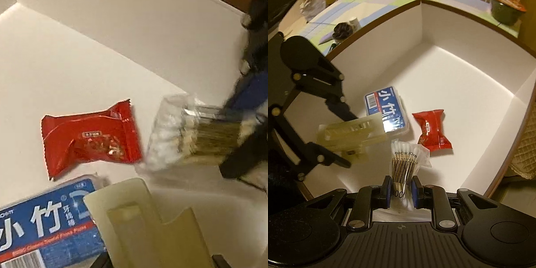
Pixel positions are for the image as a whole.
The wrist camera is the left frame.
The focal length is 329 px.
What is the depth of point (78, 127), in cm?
21.9
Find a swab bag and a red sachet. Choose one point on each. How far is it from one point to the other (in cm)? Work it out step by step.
Swab bag: at (192, 134), depth ≈ 17.1 cm
Red sachet: at (91, 141), depth ≈ 21.9 cm
Difference across the image ≈ 6.4 cm
Depth difference = 21.9 - 17.1 = 4.8 cm
Distance = sqrt(difference across the image^2 + depth difference^2) = sqrt(6.4^2 + 4.8^2) = 8.0 cm
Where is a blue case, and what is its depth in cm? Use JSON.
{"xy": [40, 233], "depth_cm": 18.7}
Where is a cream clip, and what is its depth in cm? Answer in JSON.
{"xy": [157, 253], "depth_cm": 14.3}
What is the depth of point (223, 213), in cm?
24.4
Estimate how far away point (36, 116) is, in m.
0.249
